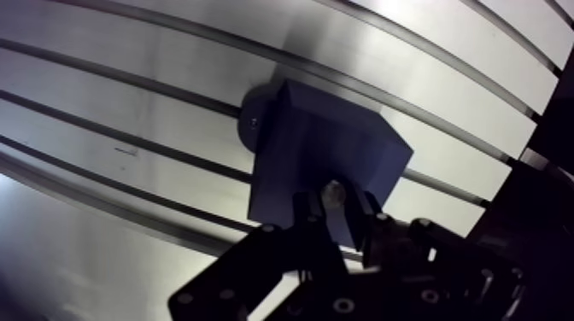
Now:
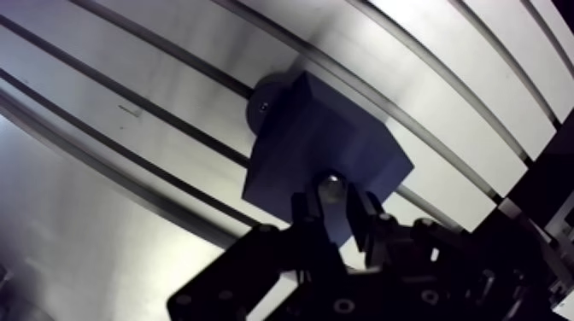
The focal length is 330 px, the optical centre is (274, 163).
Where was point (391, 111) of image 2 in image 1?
[385, 99]
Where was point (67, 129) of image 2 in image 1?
[74, 179]
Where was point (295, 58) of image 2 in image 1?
[275, 68]
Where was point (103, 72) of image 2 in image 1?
[94, 120]
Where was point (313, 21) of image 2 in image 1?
[281, 27]
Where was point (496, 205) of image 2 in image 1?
[512, 167]
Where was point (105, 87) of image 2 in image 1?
[99, 134]
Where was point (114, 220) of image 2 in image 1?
[136, 256]
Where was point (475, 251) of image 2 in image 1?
on the gripper
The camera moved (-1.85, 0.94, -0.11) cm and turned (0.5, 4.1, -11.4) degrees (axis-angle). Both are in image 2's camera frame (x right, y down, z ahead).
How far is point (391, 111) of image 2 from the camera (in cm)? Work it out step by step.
Same point in image 1: (385, 99)
Lens distortion: too large to triangulate
Depth ~ 24.3 cm
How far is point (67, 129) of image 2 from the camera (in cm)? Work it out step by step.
Same point in image 1: (74, 179)
Lens distortion: too large to triangulate
Depth ~ 25.5 cm
